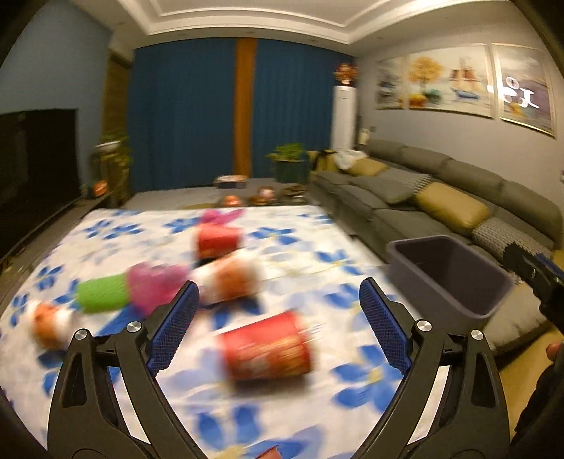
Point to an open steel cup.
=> Not in this picture
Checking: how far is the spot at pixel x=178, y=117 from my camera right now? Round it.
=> Approx. 269 centimetres
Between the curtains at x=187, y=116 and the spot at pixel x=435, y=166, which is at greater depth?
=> The curtains at x=187, y=116
